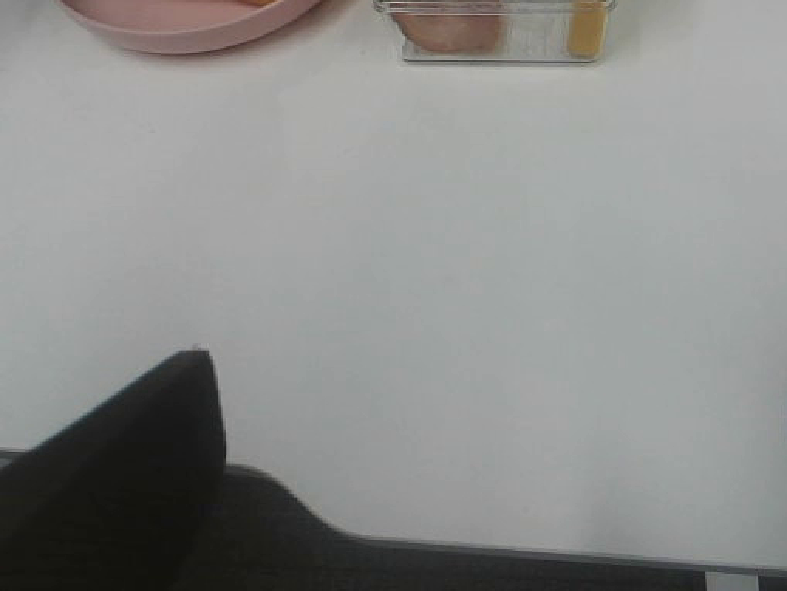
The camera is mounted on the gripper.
Measured from the camera, the plate at pixel [135, 10] is 482 millimetres away.
The plate at pixel [135, 10] lies to the gripper's left.
From the hand camera's perspective, the plate at pixel [135, 10] is offset from the gripper centerline by 5 millimetres up.
